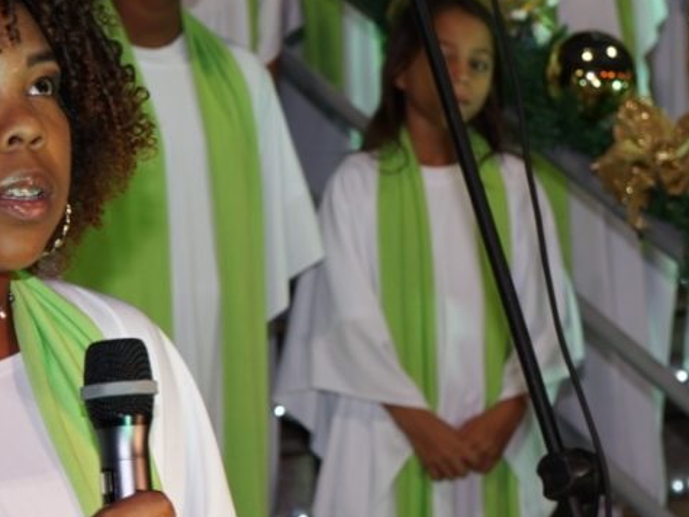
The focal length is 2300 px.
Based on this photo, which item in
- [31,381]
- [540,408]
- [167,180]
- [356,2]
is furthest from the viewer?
[356,2]

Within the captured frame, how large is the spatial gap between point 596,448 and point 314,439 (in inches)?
86.7

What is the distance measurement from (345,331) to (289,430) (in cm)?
75

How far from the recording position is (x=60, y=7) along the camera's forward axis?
102 inches

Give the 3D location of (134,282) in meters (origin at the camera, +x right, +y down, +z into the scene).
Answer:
(-0.43, 0.05, 4.77)

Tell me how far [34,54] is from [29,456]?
1.40ft

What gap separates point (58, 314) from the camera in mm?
2529

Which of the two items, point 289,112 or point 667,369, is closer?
point 667,369

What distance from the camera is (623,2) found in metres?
6.54

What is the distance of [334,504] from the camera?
5007mm

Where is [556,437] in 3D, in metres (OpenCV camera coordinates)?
(0.27, 0.23, 2.90)

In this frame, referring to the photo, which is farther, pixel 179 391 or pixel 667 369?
pixel 667 369

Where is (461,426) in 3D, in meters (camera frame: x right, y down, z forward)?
(0.26, 0.37, 5.05)

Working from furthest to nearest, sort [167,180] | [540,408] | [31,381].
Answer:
[167,180], [540,408], [31,381]

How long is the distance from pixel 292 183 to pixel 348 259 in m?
0.22

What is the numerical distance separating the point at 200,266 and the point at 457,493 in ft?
2.51

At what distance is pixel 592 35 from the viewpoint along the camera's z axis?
18.1 ft

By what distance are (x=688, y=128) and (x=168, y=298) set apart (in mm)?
1386

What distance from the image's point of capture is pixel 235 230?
192 inches

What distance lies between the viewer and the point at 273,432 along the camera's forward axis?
5.31 m

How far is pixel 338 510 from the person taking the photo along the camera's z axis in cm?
499

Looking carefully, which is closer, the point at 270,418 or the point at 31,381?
the point at 31,381

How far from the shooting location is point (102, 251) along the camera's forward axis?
15.5 ft
